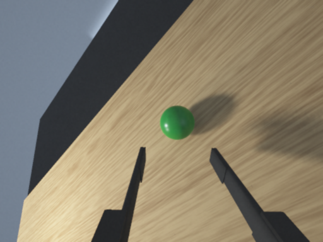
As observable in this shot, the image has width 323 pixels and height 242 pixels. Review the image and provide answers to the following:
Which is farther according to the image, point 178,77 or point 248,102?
point 178,77

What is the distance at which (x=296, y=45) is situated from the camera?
0.640ft

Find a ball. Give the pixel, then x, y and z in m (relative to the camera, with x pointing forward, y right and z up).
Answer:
[177, 122], at (0.208, 0.027, -0.003)

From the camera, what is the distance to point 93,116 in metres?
2.29

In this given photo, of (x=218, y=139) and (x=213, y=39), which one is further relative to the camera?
(x=213, y=39)

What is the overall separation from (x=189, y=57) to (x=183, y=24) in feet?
0.42

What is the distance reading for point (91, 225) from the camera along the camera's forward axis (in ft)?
1.13

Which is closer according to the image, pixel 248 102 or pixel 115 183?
pixel 248 102

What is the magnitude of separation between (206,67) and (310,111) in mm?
182

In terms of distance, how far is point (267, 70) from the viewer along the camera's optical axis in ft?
0.68

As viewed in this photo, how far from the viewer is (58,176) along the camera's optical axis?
551mm

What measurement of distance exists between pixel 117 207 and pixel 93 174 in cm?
15.1

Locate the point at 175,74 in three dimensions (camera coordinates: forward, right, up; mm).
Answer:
(323, 35, 121)

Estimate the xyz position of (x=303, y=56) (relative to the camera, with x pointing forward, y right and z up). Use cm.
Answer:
(18.7, 21.4, 9.8)

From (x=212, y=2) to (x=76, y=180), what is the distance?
699mm

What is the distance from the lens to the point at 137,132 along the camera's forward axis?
343 mm

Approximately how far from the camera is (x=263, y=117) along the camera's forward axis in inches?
7.64

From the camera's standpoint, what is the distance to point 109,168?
0.37 metres
